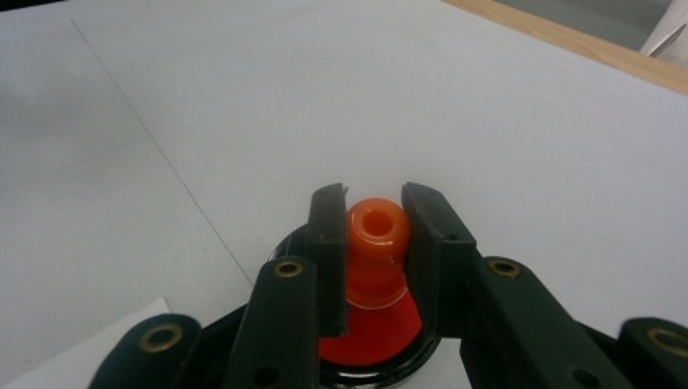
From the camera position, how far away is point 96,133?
205 mm

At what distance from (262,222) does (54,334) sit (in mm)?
86

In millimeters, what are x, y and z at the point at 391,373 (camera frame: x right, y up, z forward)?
(15, -56, 109)

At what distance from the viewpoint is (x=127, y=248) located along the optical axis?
0.154 meters

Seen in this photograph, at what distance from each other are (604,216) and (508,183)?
45mm

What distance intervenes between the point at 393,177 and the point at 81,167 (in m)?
0.165

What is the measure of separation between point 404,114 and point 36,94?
0.788 ft

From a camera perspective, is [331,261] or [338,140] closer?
[331,261]

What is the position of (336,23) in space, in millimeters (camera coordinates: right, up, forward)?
(-6, 149, 307)

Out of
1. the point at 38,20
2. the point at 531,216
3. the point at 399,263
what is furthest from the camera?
the point at 38,20

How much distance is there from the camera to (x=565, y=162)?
194mm

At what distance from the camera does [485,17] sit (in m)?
0.356

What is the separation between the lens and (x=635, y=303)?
140 millimetres

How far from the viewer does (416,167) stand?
19.0 centimetres

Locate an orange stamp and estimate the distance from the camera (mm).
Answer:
[377, 243], 90 mm

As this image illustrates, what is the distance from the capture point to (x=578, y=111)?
22.7 cm

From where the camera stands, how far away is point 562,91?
0.242 meters

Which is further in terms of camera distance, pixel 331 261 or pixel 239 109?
pixel 239 109
